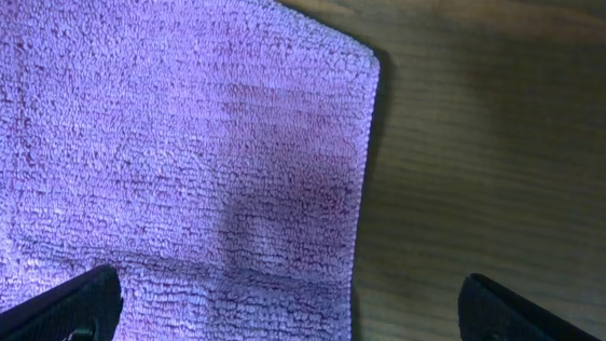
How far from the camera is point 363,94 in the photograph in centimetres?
14.2

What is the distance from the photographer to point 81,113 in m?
0.15

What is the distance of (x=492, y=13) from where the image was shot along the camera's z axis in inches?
5.79

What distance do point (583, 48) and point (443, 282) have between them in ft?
0.36

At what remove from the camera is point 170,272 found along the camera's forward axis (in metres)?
0.14

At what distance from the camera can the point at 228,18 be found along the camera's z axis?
14.8 centimetres

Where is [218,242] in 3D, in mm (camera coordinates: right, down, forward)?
(-35, 30, 143)

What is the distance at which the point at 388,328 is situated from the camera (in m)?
0.13

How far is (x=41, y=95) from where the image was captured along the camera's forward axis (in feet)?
0.49

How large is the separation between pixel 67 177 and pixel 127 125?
0.04 meters

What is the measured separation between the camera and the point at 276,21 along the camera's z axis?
0.15 metres

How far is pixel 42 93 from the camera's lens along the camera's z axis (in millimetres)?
150

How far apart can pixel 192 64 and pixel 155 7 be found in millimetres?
32

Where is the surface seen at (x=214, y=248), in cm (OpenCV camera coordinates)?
(-3.7, 3.2, 14.3)

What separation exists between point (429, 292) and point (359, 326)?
0.097 feet

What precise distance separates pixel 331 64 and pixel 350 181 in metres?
0.05

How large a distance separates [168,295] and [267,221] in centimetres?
4.9

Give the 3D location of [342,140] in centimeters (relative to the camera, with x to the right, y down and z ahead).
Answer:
(1.5, -1.2, 14.1)
